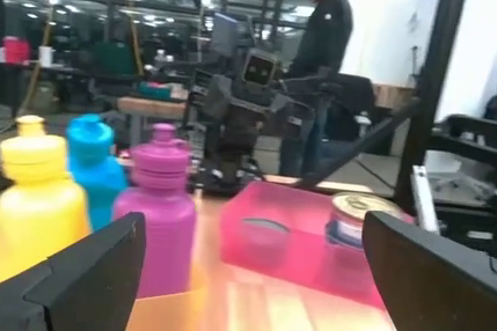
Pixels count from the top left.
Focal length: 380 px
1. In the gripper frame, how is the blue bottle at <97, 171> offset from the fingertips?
0.16 meters left / 0.10 meters down / 0.29 meters forward
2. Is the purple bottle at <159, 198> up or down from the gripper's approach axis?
down
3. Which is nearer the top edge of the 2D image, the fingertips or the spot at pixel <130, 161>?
the spot at pixel <130, 161>
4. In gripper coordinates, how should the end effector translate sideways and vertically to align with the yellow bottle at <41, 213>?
0.15 meters left / 0.08 meters down
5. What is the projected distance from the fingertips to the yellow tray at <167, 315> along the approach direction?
about 0.16 meters
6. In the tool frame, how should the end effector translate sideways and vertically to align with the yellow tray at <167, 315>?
0.06 meters left / 0.17 meters down
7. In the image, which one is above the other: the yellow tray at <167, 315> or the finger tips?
the finger tips
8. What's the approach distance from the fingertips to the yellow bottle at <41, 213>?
about 0.16 meters
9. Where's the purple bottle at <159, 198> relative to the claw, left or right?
left
